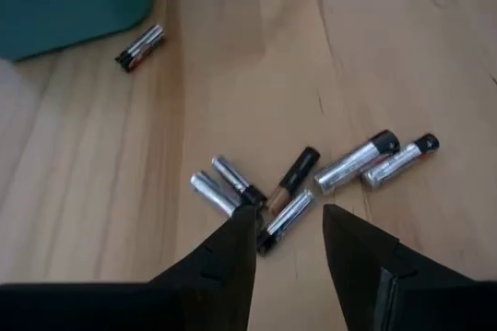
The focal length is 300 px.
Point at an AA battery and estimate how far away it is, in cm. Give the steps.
Pixel: (398, 161)
Edges: (365, 183), (436, 138)
Size in pixels = √((436 − 365)² + (183 − 138)²) = 84 px
Actual size ≈ 4.5 cm
Depth = focal length × actual size / size in pixels = 300 × 4.5 / 84 = 16.1 cm
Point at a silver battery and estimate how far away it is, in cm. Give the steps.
Pixel: (298, 206)
Edges: (271, 234), (311, 192)
Size in pixels = √((311 − 271)² + (234 − 192)²) = 58 px
Actual size ≈ 3.1 cm
Depth = focal length × actual size / size in pixels = 300 × 3.1 / 58 = 16.0 cm
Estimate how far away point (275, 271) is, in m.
0.155
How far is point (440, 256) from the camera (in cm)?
14.0
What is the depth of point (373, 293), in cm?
6.8
